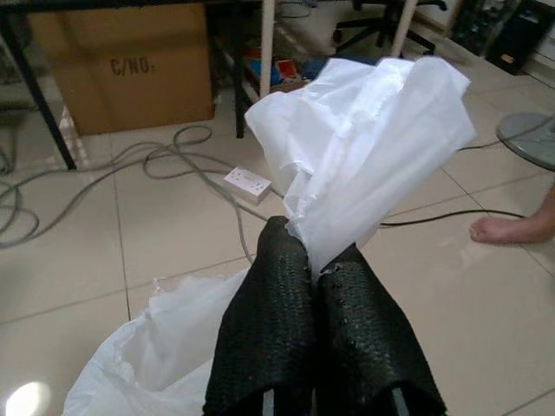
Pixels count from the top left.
depth separation pixel 329,221 to pixel 73,249 (cm) = 88.2
pixel 124,305 depth from viewpoint (cm) = 87.0
pixel 164,159 z distance from camera (cm) = 120.7
pixel 482,240 camera distance (cm) = 104.6
sensor-to-pixel 499,402 distance (cm) = 78.4
pixel 164,159 distance from pixel 499,402 (cm) = 115.0
